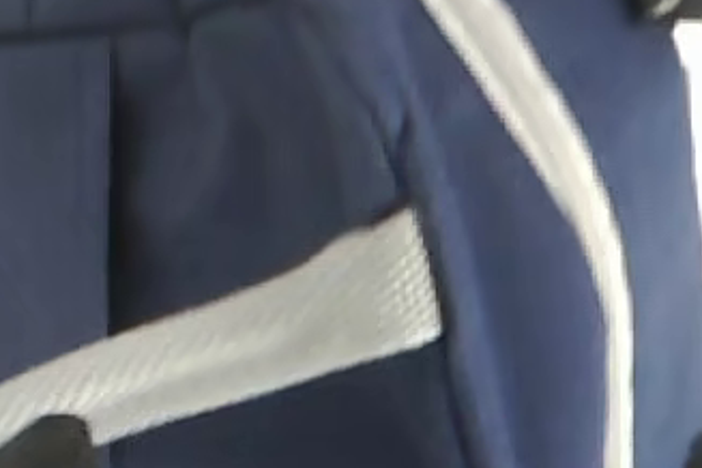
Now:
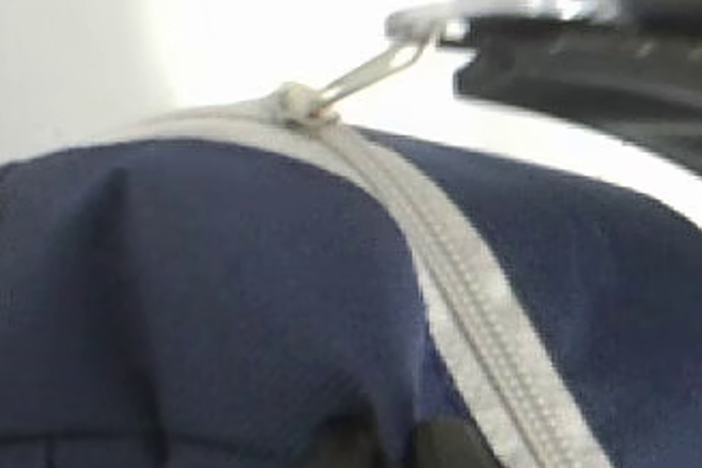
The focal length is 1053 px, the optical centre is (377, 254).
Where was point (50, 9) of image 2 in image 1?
out of view
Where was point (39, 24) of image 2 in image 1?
out of view
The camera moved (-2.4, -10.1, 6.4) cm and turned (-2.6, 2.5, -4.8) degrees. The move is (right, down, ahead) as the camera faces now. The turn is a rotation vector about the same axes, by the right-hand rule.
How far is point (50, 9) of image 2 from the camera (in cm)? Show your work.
Match in image 1: out of view, so can't triangulate
Depth by eye ≈ 28.7 cm
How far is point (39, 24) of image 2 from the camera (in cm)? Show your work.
Match in image 1: out of view, so can't triangulate
Depth by eye ≈ 28.5 cm
